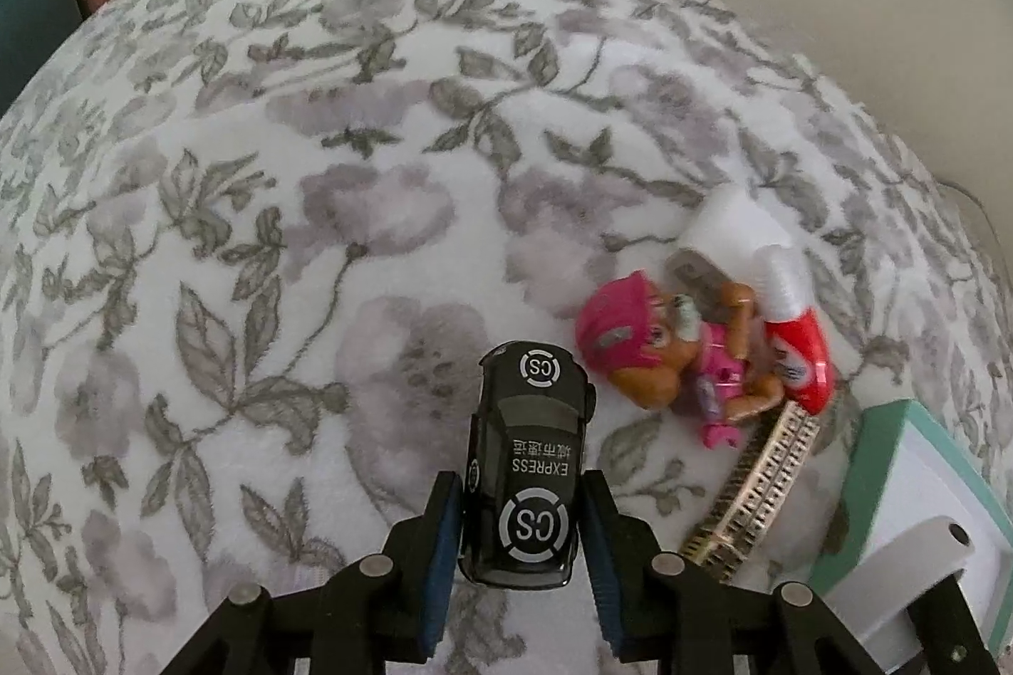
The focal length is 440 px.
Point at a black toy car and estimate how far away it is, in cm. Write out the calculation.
Position in the image: (538, 398)
Opposite edges: (510, 587), (542, 343)
Size in the image = sqrt((542 - 510)**2 + (587 - 343)**2) = 246 px
Real size ~ 6.8 cm
Depth = focal length * real size / size in the image = 440 * 6.8 / 246 = 12.2 cm
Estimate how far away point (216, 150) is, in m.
0.16
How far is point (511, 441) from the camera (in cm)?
11.0
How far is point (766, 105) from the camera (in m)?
0.20
